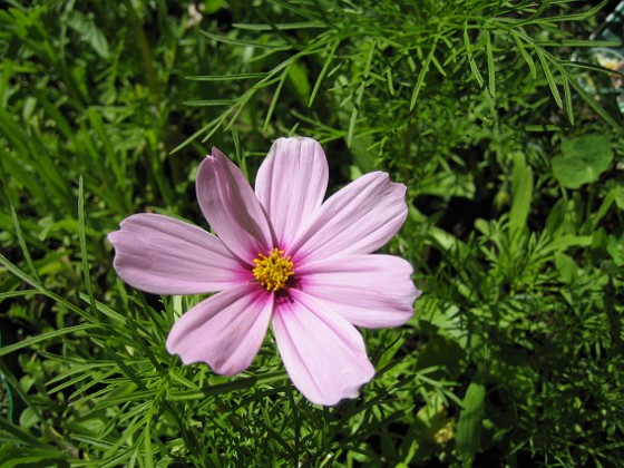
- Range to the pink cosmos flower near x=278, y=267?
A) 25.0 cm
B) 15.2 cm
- A) 25.0 cm
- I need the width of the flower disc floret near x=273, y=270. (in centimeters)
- 1.0 cm.
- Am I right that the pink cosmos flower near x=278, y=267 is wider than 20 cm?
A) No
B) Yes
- A) No
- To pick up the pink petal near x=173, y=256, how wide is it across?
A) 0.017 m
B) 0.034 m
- A) 0.017 m
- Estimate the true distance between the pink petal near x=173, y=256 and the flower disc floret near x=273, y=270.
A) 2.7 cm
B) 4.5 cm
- A) 2.7 cm
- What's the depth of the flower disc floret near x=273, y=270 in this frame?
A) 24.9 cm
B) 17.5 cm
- A) 24.9 cm
